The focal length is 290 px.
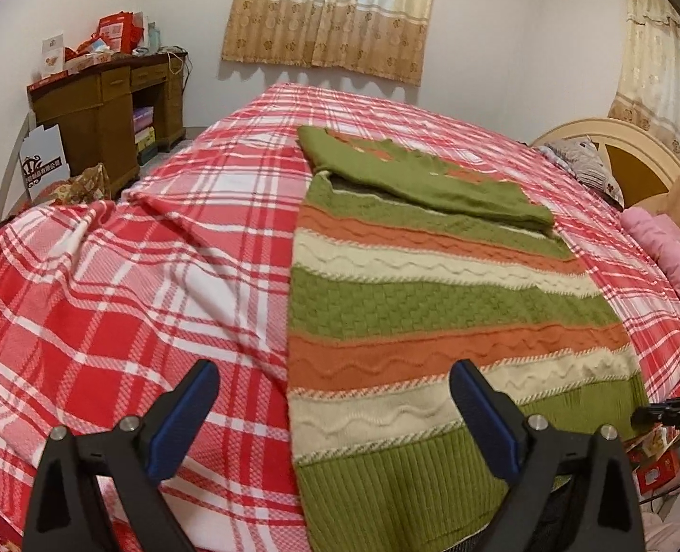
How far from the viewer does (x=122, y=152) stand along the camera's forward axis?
1.16 meters

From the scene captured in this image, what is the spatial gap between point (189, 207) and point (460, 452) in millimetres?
296

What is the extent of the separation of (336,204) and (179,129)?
228.8 centimetres

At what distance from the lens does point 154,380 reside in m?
0.12

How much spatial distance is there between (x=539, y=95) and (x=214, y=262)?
270.8 cm

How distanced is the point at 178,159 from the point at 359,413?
1.291 feet

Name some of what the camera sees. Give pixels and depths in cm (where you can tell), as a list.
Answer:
- plaid bedsheet (127,288): 16.1 cm
- pink pillow (669,254)
- headboard (626,156)
- wooden desk (102,113)

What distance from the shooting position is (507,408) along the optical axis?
0.07 m

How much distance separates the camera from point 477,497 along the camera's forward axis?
0.13 meters

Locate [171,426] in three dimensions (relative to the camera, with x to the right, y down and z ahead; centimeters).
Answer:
(-4.9, 4.4, 6.6)

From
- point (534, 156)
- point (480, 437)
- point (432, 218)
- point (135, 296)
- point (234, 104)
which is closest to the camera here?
point (480, 437)

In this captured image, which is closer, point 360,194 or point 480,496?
point 480,496

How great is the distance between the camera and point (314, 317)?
7.40 inches

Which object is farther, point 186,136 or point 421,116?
point 186,136

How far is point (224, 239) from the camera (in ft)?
0.73

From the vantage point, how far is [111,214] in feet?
0.75

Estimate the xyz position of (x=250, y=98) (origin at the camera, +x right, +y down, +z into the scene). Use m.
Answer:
(-0.691, -1.401, 1.902)

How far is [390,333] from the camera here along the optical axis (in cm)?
19.6
